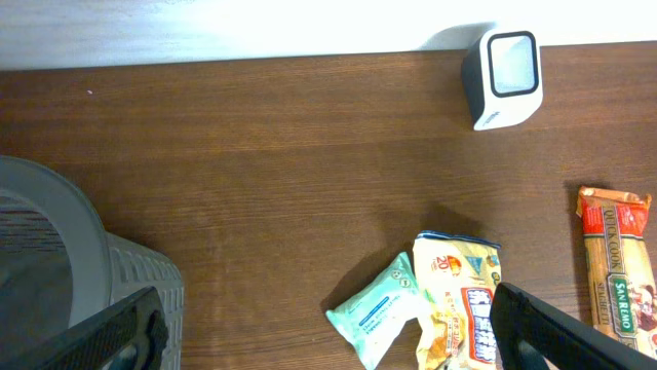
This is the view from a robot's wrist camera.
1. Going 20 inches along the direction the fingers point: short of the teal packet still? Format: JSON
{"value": false}
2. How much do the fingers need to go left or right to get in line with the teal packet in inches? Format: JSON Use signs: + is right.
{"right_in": 1.9}
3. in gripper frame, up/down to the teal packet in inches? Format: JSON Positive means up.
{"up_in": -10.1}
